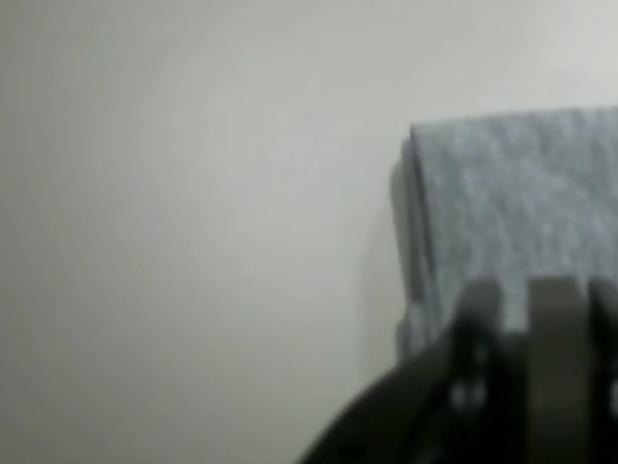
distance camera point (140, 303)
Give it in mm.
224 millimetres

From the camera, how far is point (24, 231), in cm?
23.7 centimetres

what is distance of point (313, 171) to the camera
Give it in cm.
21.5 centimetres

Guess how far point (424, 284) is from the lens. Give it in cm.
19.7 centimetres

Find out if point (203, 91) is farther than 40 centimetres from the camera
no

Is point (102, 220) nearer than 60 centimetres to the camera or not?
yes

